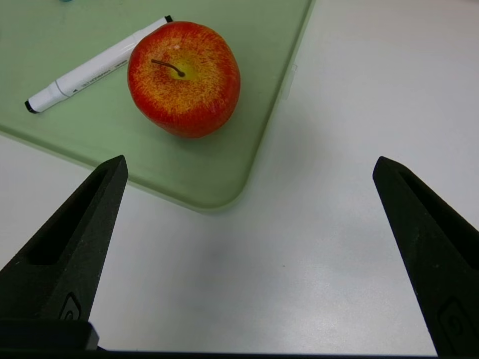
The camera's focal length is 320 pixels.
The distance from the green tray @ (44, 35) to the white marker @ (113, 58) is 9 centimetres.
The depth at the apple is 22 centimetres.
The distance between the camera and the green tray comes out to 31 centimetres.
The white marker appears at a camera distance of 28 centimetres.
